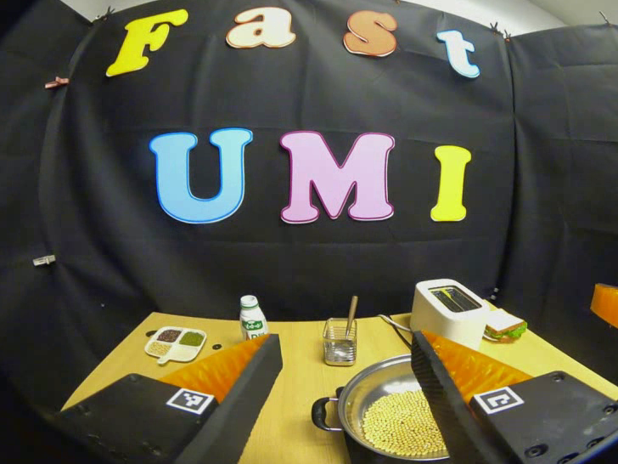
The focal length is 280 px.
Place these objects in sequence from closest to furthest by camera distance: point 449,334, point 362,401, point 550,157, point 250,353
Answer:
1. point 250,353
2. point 362,401
3. point 449,334
4. point 550,157

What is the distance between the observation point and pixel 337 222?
0.838 m

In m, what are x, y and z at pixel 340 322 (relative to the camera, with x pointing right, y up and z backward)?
(0.079, -0.275, -0.686)

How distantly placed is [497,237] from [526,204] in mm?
199

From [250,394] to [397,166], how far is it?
83.9cm

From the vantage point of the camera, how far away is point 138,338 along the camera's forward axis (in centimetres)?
63.1

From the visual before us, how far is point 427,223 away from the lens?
849 millimetres

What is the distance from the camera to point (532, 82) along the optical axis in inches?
26.86

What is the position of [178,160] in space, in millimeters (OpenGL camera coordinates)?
(-411, 240, -749)

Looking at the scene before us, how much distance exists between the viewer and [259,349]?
12.9 centimetres

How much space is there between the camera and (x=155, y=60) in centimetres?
65.5

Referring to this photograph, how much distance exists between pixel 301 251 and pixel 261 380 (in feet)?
2.420

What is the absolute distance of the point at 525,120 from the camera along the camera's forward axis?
755mm

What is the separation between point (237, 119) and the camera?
747mm

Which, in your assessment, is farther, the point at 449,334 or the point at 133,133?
the point at 133,133

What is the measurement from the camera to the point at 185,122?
28.66 inches

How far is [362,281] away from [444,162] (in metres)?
0.536

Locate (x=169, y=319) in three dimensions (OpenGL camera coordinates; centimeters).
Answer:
(-46.8, -32.9, -77.7)

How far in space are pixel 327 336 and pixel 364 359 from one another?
113 mm

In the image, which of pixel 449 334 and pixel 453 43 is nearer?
pixel 449 334

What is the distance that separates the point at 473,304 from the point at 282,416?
47.7cm

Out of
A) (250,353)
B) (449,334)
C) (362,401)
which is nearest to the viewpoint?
(250,353)

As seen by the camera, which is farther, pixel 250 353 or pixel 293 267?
pixel 293 267
